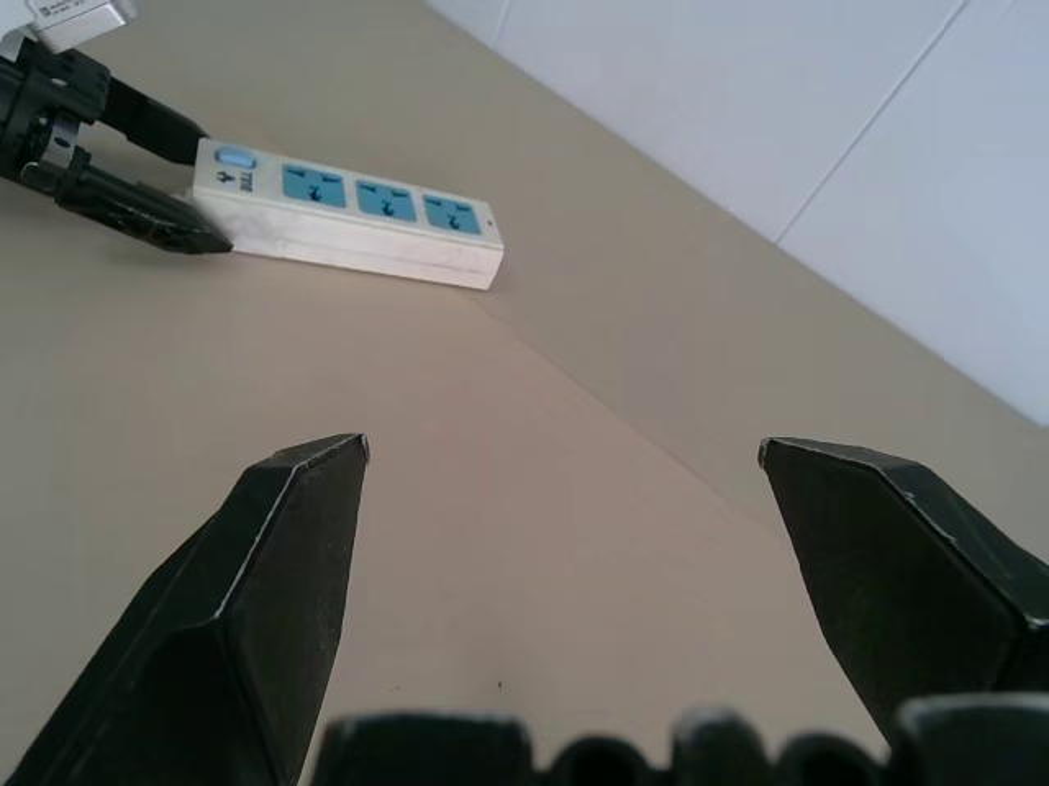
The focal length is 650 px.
If I push the blue switch located at (231, 156) from its left side, will it move toward the centre or away from the centre of the photo?
A) toward the centre B) away from the centre
Answer: A) toward the centre
For a narrow frame that holds only half the photo, left or right, which half should go in so the power strip located at (289, 208) is included?
A) right B) left
Answer: B) left
For someone looking through this camera's viewfinder, is the blue switch located at (231, 156) on their left or right?
A) right B) left
Answer: B) left
